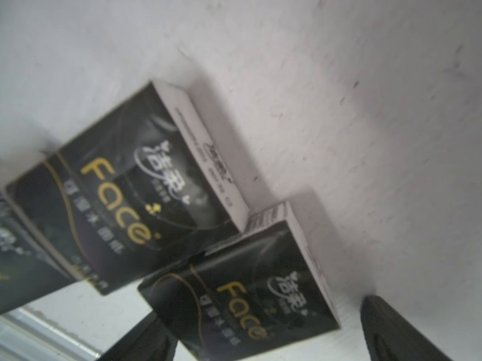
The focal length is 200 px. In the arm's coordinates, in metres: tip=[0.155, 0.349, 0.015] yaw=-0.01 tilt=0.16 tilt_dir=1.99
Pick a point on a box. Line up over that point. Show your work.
Box: pixel (241, 300)
Going straight down, the gripper lands at: (265, 303)
Offset right in the image ≈ -0.008 m
Offset up in the image ≈ 0.023 m
Image right, in the arm's axes = (cos(yaw), sin(yaw)) = (cos(-0.01), sin(-0.01)) = (1.000, -0.010)
Image up, in the arm's axes = (-sin(yaw), cos(yaw)) = (0.010, 1.000)
Move = offset right × image right + offset up × image up = -0.008 × (1.000, -0.010) + 0.023 × (0.010, 1.000) = (-0.008, 0.023) m
Goal = tip + move = (0.155, 0.349) + (-0.008, 0.023) = (0.147, 0.372) m
Length of the move = √((-0.008)² + 0.023²) = 0.024 m
Lined up already (within 0.02 m)? 0.024 ≥ 0.02, so no
